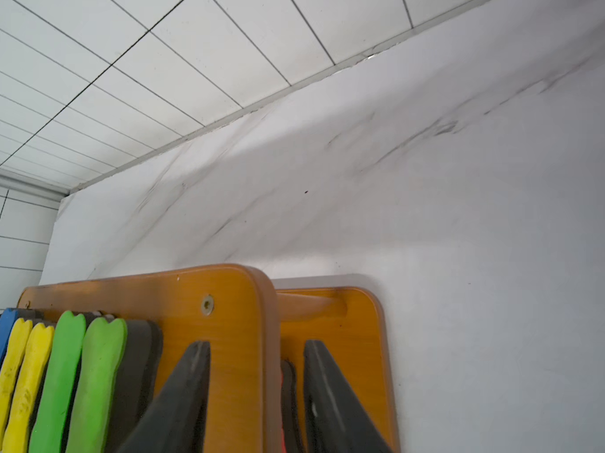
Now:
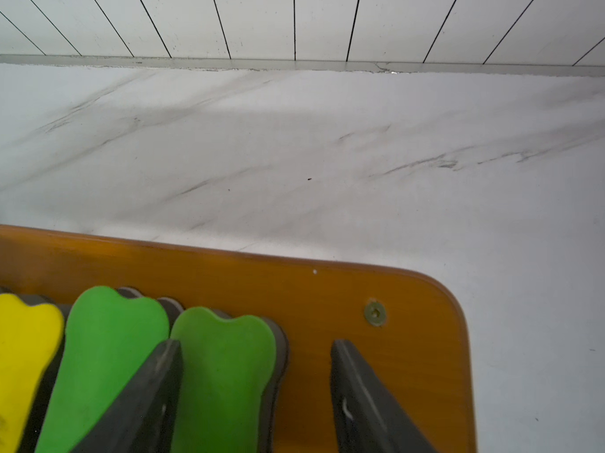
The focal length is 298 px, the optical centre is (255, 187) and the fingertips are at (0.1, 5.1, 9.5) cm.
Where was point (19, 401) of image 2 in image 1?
[35, 384]
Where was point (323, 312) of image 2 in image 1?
[180, 310]
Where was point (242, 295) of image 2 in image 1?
[144, 306]
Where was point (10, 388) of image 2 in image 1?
[33, 377]
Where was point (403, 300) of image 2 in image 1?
[223, 291]
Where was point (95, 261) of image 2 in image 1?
[87, 297]
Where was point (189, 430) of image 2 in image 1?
[82, 400]
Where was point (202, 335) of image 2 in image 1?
[97, 335]
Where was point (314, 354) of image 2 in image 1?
[175, 344]
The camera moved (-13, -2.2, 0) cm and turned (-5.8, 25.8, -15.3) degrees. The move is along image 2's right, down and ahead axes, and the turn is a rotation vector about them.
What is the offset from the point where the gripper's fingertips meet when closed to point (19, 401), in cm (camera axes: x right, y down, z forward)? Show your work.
Same point in image 1: (35, 384)
Lens distortion: small
Without the rotation = (35, 384) rotated by (5.8, -25.8, 15.3) degrees = (-366, 341)
Disparity in x = -366 − 19 = -385 px
Pixels from centre = -366 − 255 = -621 px
Depth = (focal length × move right − pixels from centre × move ahead) ÷ disparity = (298 × (-13) − (-621) × 0) ÷ (-385) = (-3874 − 0) ÷ (-385) = -3874 ÷ (-385) = 10.1 cm
Right of the camera ≈ -8.0 cm
Down from the camera ≈ 6.8 cm
Offset = (right, down, depth) − fingertips = (-8.0, 6.8, 10.1) − (0.1, 5.1, 9.5) = (-8.1, 1.7, 0.6) cm
Between the fingers? no
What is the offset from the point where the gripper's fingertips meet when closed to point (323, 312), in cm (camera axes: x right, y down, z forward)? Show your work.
Same point in image 1: (180, 310)
Lens distortion: small
Without the rotation = (180, 310) rotated by (5.8, -25.8, 15.3) degrees = (-24, 255)
Disparity in x = -24 − 323 = -347 px
Pixels from centre = -24 − 255 = -279 px
Depth = (focal length × move right − pixels from centre × move ahead) ÷ disparity = (298 × (-13) − (-279) × 0) ÷ (-347) = (-3874 − 0) ÷ (-347) = -3874 ÷ (-347) = 11.2 cm
Right of the camera ≈ 2.6 cm
Down from the camera ≈ 4.4 cm
Offset = (right, down, depth) − fingertips = (2.6, 4.4, 11.2) − (0.1, 5.1, 9.5) = (2.5, -0.7, 1.7) cm
Between the fingers? no
